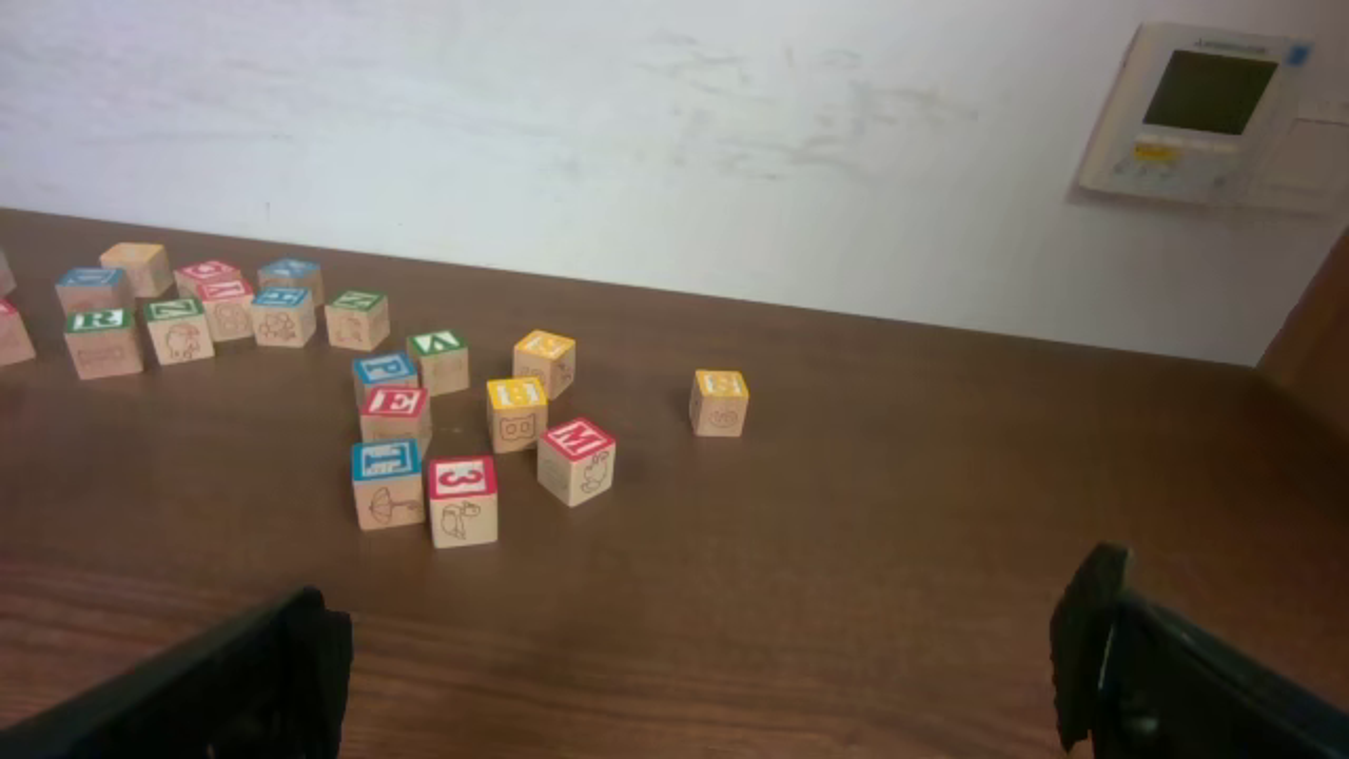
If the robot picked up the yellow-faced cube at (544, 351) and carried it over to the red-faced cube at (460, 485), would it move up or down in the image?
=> Down.
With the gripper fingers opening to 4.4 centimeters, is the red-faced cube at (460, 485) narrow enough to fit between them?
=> Yes.
